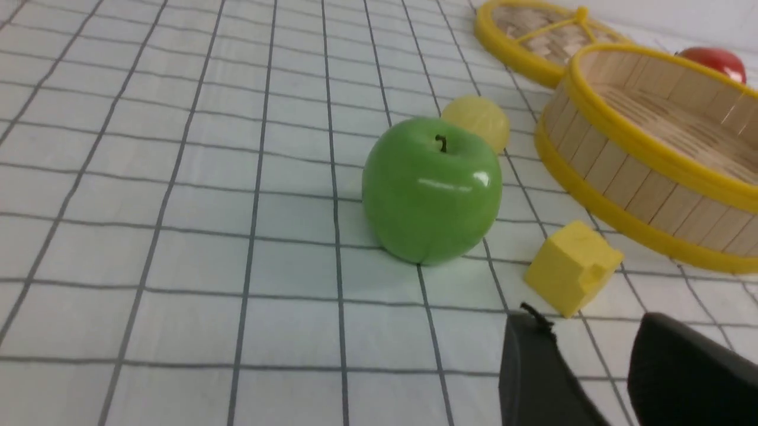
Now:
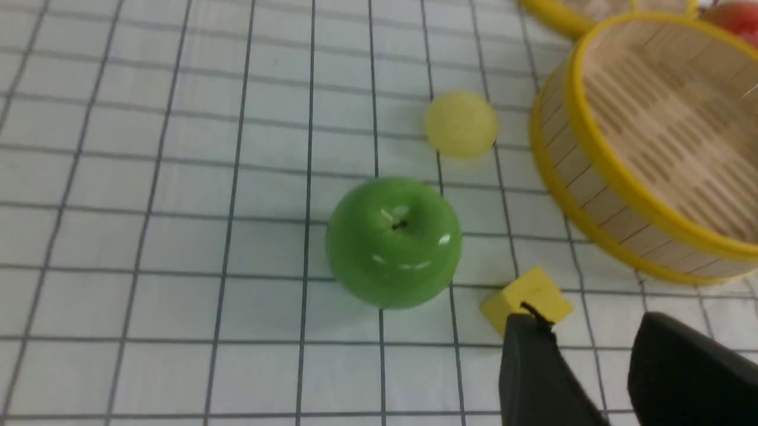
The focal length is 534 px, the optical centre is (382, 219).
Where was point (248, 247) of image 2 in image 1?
[276, 216]
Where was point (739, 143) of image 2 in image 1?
[732, 155]
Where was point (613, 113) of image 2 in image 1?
hidden
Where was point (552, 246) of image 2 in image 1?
hidden
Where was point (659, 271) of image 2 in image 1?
[694, 253]
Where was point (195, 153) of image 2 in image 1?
[220, 141]
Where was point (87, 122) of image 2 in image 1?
[112, 112]
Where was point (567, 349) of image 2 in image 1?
[623, 321]
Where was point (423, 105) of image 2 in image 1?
hidden
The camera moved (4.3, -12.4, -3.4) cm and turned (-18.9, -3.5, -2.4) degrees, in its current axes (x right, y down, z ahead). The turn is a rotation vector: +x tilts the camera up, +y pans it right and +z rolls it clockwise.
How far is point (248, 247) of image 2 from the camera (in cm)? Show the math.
Match in image 1: (276, 216)
Lens distortion: small
With the camera's turn undone = (276, 216) rotated by (18.9, 3.5, 2.4) degrees = (309, 30)
Parallax in y = 30 − 247 = -217 px
Pixels from centre = 30 − 219 = -189 px
Depth = (focal length × move down − pixels from centre × move ahead) / parallax = (534 × (-12.4) − (-189) × (-3.4)) / (-217) = (-6621.6 − 642.6) / (-217) = -7264.2 / (-217) = 33.5 cm
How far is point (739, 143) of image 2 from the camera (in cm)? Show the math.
Match in image 1: (732, 155)
Lens distortion: small
With the camera's turn undone = (732, 155) rotated by (18.9, 3.5, 2.4) degrees = (826, -28)
Parallax in y = -28 − 143 = -171 px
Pixels from centre = -28 − 219 = -247 px
Depth = (focal length × move down − pixels from centre × move ahead) / parallax = (534 × (-12.4) − (-247) × (-3.4)) / (-171) = (-6621.6 − 839.8) / (-171) = -7461.4 / (-171) = 43.6 cm
